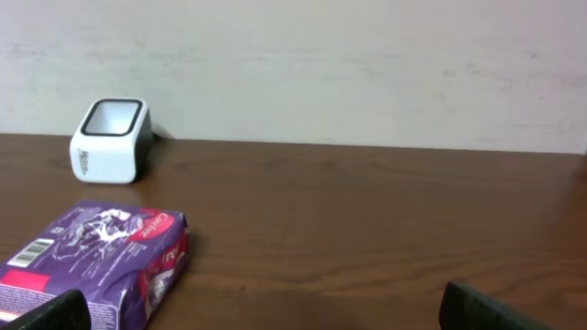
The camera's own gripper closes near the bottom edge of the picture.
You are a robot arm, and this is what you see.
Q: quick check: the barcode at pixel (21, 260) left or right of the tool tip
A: Left.
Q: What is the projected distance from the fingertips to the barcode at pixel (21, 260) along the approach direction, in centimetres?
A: 14.5 cm.
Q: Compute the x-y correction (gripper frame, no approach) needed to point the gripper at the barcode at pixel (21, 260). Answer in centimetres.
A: Left by 18.2 cm, down by 8.7 cm.
